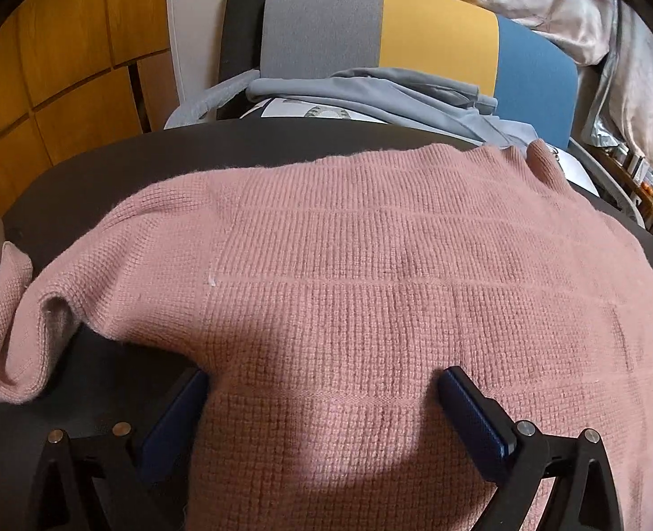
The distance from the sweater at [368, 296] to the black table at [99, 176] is 34.3 cm.
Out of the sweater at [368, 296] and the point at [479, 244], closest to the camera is the sweater at [368, 296].
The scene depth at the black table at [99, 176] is 24.0 cm.
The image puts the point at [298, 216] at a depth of 16.0 cm.
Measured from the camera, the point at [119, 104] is 60.9 cm away.
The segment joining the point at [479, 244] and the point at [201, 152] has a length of 26.2 cm.
